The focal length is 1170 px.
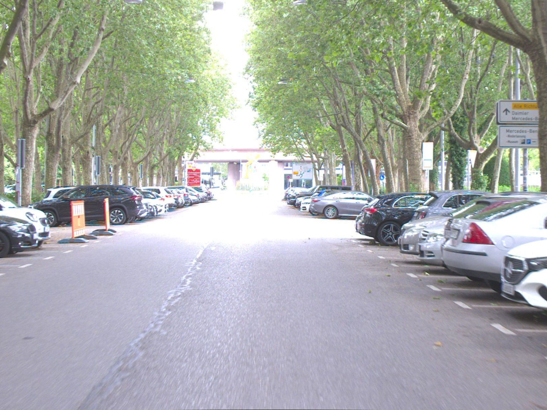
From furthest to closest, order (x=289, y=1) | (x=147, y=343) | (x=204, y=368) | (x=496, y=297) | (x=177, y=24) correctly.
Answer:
(x=289, y=1) → (x=177, y=24) → (x=496, y=297) → (x=147, y=343) → (x=204, y=368)

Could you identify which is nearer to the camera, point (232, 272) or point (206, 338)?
point (206, 338)

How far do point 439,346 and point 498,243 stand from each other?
4631 millimetres

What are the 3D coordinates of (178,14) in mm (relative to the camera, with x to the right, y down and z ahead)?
(-4129, -8237, 50958)

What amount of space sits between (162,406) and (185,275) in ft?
39.6

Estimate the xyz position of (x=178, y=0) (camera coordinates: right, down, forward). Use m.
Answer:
(-4.33, -9.29, 53.42)

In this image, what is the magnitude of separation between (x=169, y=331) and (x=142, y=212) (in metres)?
35.7

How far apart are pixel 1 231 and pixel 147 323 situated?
44.2 feet

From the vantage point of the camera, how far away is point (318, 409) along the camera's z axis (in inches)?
310

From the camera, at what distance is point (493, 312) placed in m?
14.5

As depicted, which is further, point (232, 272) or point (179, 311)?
point (232, 272)

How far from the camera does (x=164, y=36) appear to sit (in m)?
55.7

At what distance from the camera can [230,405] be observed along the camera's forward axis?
25.8 ft

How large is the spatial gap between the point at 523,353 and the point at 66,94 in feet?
166

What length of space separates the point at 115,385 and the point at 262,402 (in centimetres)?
125

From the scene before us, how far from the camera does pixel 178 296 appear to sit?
16.0 m

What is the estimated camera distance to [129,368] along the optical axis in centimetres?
959

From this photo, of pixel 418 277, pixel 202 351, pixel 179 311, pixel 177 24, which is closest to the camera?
pixel 202 351

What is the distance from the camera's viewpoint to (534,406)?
8076mm

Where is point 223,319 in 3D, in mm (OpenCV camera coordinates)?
(-563, 1280, 13110)

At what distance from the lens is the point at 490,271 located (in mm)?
15490

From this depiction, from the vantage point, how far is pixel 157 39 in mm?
55431

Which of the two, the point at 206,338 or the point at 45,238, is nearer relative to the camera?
the point at 206,338
